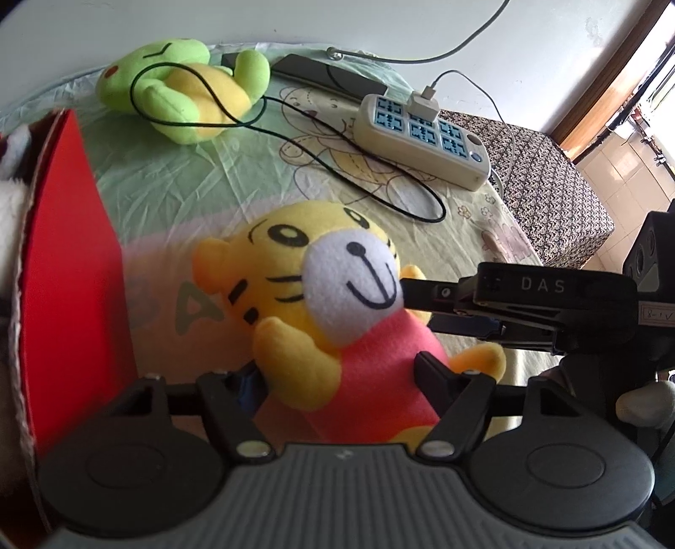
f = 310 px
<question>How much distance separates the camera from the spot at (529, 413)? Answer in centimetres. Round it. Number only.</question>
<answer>7</answer>
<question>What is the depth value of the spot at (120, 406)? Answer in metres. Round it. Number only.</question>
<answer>0.07</answer>
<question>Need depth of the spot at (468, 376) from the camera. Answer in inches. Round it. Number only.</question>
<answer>4</answer>
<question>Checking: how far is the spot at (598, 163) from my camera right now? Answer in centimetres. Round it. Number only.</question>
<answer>176</answer>
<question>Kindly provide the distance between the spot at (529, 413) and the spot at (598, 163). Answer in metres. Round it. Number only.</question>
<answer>2.73</answer>
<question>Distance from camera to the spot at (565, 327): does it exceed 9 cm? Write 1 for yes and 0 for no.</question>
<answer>1</answer>
